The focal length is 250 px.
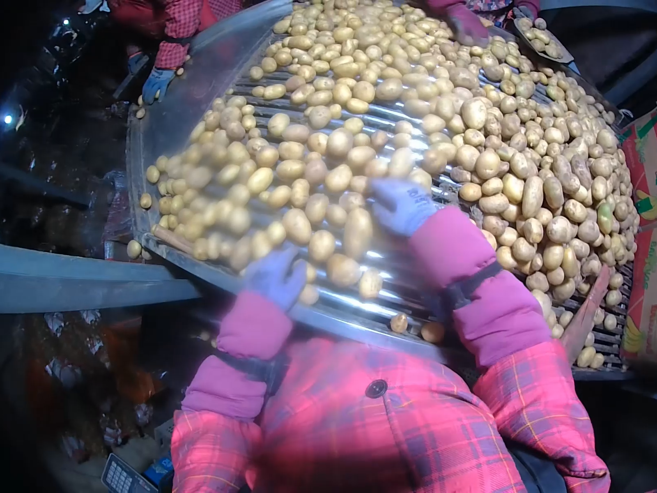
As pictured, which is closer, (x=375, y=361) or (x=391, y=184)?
(x=375, y=361)

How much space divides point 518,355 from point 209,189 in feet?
1.883

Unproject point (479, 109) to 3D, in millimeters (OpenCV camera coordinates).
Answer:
(287, -273, 375)

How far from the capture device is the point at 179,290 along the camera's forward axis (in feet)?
1.546

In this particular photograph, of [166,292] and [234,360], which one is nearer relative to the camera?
[234,360]

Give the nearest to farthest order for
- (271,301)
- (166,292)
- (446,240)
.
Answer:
(446,240) → (271,301) → (166,292)

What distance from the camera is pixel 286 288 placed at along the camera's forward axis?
0.380m

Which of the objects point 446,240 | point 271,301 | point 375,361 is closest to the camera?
point 375,361

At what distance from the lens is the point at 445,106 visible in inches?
15.94

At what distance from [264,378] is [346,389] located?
17.4 cm

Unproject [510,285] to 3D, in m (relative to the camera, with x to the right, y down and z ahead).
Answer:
(0.207, 0.045, 0.233)

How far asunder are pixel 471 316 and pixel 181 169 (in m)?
0.616

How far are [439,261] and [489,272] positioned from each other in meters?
0.066

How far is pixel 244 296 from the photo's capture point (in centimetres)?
36.2

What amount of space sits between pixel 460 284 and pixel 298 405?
0.750 feet

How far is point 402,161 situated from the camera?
1.369ft

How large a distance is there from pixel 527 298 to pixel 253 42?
0.904 m

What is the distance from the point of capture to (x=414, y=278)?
1.311ft

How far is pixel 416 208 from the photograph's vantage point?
0.318 m

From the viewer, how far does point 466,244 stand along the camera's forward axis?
25.6 centimetres

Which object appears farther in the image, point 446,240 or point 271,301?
point 271,301

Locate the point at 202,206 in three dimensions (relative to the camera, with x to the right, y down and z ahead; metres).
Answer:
(-0.266, -0.082, 0.476)

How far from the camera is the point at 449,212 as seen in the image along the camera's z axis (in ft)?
0.903
